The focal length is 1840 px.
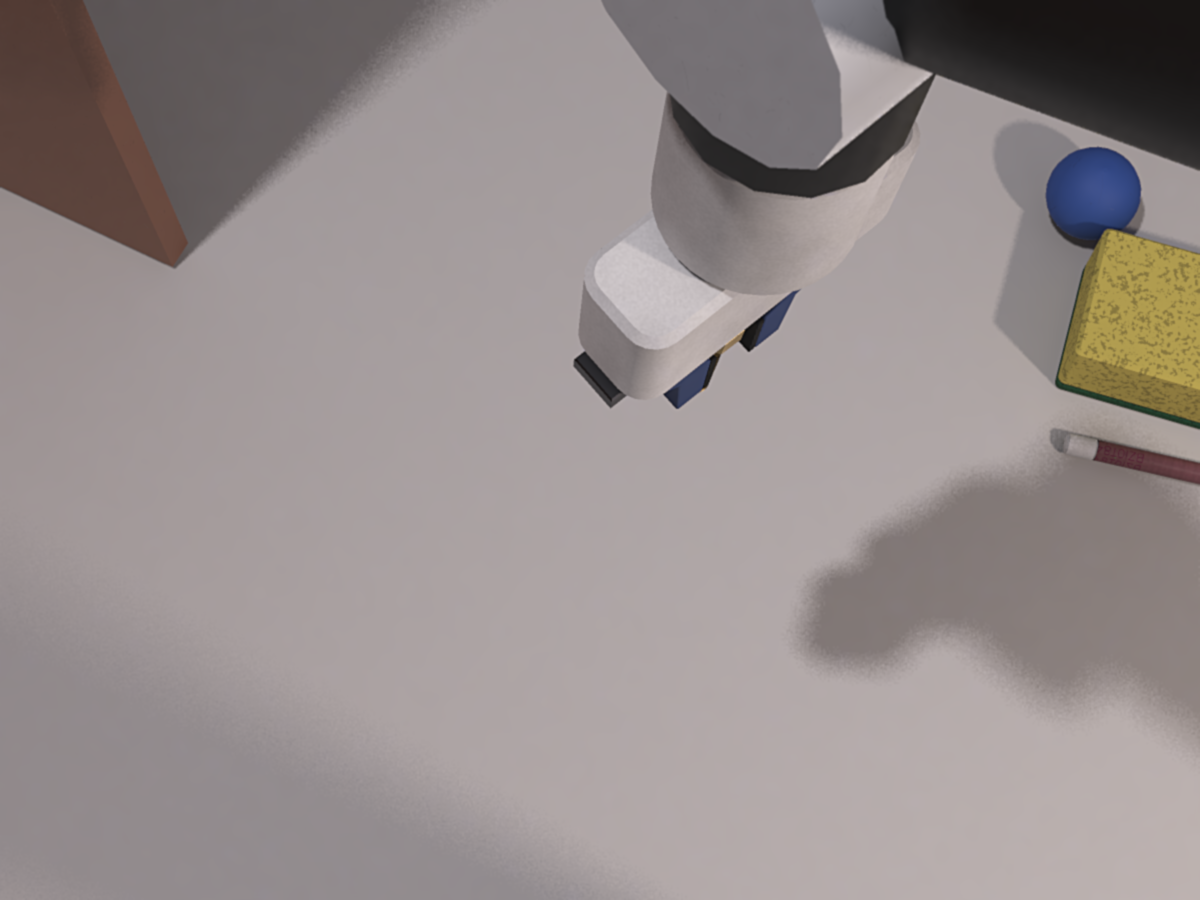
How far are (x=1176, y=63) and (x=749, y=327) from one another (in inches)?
10.88

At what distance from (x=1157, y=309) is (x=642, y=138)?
0.830ft

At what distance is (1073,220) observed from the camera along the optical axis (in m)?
0.839

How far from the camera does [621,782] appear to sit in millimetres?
771

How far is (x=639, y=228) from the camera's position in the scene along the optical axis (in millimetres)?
424

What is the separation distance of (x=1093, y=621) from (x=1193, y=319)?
0.140m

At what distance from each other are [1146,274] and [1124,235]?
21 mm

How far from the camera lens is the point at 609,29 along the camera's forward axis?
90.5 centimetres

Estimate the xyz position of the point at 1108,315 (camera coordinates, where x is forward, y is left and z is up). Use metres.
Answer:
(0.806, -0.223, 0.059)

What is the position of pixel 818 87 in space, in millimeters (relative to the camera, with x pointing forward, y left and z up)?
(284, -34, 56)

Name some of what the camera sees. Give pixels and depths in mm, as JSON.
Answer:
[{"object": "ball", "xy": [1093, 192], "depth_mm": 829}]

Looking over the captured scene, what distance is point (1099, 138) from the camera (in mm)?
885

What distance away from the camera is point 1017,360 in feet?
2.765

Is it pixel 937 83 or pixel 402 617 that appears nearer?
pixel 402 617

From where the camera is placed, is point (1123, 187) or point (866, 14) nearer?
point (866, 14)

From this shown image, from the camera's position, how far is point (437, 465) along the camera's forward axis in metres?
0.822

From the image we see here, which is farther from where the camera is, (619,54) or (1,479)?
(619,54)

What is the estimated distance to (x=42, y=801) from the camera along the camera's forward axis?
2.516ft
